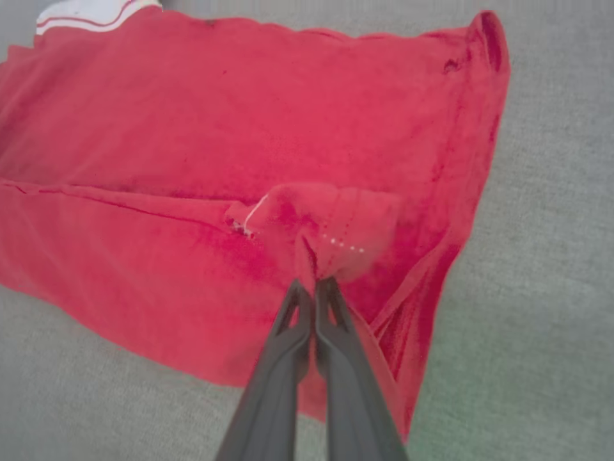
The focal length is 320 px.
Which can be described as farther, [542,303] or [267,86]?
[267,86]

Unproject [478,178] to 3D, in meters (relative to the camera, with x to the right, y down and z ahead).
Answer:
(0.091, -0.028, 0.165)

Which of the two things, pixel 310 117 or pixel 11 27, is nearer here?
pixel 310 117

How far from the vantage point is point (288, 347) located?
0.234 ft

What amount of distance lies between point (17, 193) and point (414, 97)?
279mm

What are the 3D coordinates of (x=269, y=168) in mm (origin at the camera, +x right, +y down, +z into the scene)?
(-23, -40, 199)

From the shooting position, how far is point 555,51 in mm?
193

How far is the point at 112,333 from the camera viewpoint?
7.39 inches

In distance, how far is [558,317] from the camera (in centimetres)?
14.4

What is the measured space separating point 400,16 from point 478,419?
0.848 ft

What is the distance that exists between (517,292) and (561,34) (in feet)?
0.58

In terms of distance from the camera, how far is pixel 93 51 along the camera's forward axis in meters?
0.26

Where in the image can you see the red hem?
(343, 220)

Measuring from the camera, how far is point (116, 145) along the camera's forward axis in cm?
22.0

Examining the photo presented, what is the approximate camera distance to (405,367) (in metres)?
0.15

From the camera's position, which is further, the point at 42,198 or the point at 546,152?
the point at 42,198

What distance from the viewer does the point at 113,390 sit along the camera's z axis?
0.19 meters

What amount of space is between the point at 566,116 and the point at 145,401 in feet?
0.95
